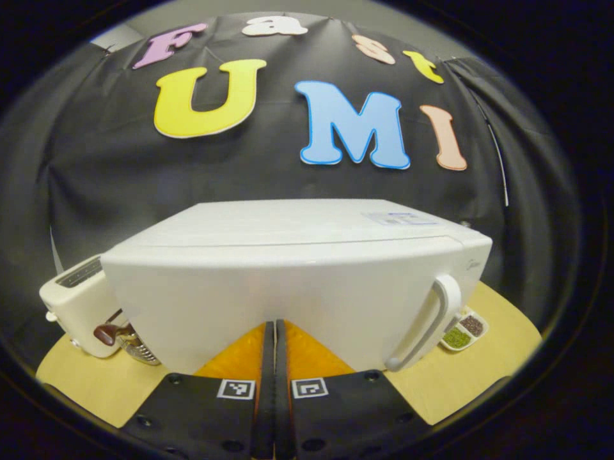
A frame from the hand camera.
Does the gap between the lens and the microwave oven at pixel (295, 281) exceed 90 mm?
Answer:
yes
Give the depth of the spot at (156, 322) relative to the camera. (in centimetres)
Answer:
roughly 13.3 cm
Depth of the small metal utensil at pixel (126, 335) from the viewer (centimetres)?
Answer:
roughly 17.7 cm
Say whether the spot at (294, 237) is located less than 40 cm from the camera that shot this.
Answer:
yes
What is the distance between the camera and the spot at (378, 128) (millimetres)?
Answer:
roughly 534 mm
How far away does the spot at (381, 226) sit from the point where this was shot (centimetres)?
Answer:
roughly 21.8 cm
